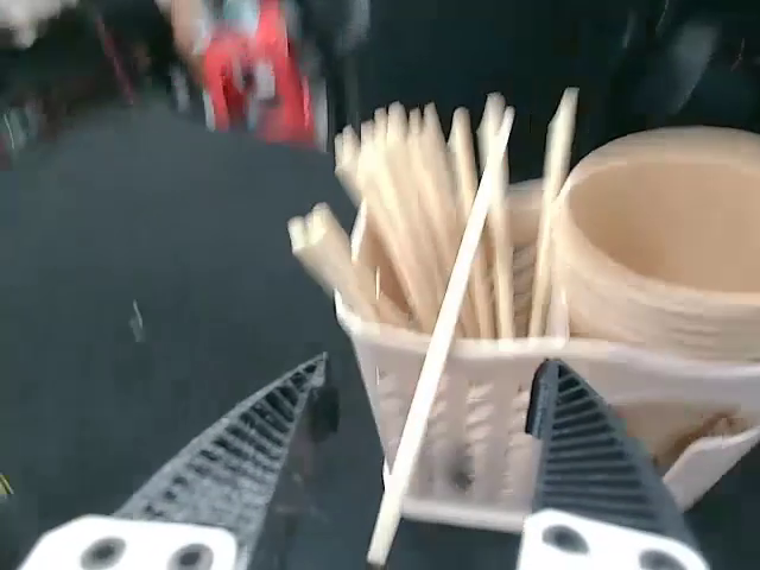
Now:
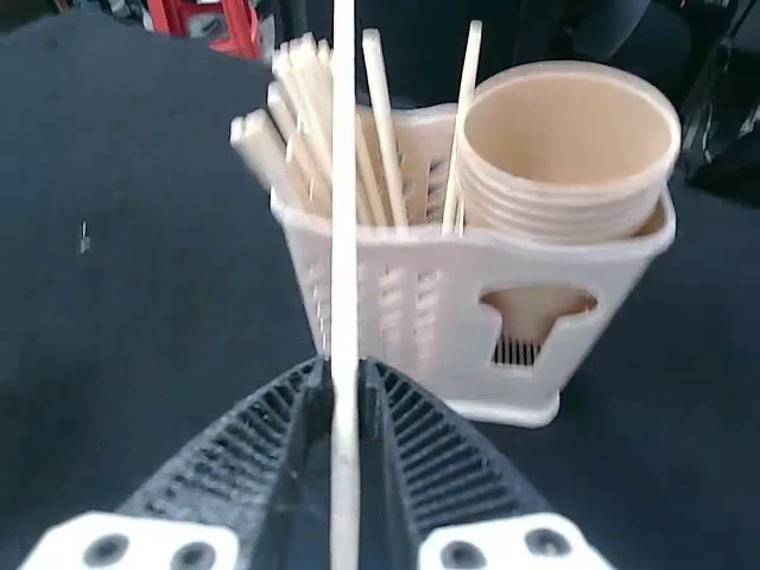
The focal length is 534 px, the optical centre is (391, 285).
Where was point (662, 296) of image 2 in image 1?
out of view
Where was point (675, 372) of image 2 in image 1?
out of view
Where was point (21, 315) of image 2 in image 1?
[74, 409]
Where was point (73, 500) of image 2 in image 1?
out of view
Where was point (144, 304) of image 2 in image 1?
[197, 398]
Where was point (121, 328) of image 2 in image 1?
[173, 425]
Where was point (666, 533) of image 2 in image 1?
out of view
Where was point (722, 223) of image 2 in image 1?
out of view
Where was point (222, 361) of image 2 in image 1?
hidden
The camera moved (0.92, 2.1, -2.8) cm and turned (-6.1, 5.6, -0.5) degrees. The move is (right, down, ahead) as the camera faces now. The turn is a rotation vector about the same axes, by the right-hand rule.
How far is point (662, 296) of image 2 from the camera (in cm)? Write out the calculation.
Match in image 1: out of view, so can't triangulate
Depth by eye ≈ 34.8 cm
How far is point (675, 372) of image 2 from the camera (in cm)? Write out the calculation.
Match in image 1: out of view, so can't triangulate
Depth by eye ≈ 31.6 cm
